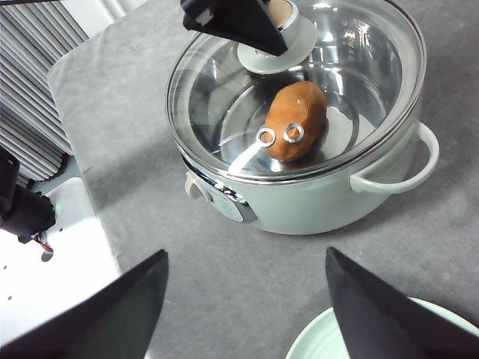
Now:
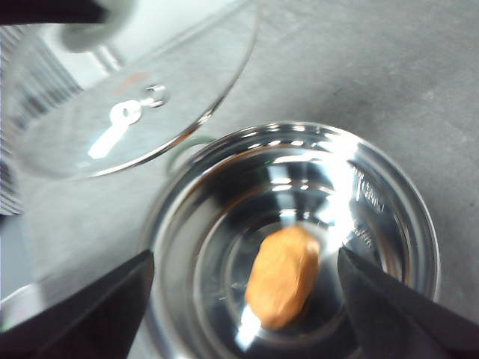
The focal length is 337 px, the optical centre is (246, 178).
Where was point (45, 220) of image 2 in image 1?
[84, 127]
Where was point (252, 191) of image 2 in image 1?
hidden
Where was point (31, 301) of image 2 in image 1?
[77, 188]
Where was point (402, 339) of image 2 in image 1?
on the gripper
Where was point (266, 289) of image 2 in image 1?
[282, 120]
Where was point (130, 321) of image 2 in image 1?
on the gripper
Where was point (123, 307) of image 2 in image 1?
on the gripper
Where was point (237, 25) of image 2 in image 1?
out of view
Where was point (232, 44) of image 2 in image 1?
out of view
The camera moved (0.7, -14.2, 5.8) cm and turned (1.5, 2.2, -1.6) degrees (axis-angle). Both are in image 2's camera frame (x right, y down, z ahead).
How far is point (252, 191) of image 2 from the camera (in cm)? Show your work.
Match in image 1: hidden, so can't triangulate
Estimated depth ≈ 37.0 cm
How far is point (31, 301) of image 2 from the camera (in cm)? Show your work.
Match in image 1: (77, 188)
Lens distortion: small
Without the rotation = (77, 188) rotated by (-1.5, -2.2, 1.6) degrees = (60, 192)
Parallax in y = 192 - 301 = -109 px
Pixels from centre = 192 - 178 = 14 px
Depth = (focal length · move down - pixels from centre · move ahead) / parallax = (337 · (-14.2) - 14 · 5.8) / (-109) = (-4785.4 - 81.2) / (-109) = -4866.6 / (-109) = 44.6 cm
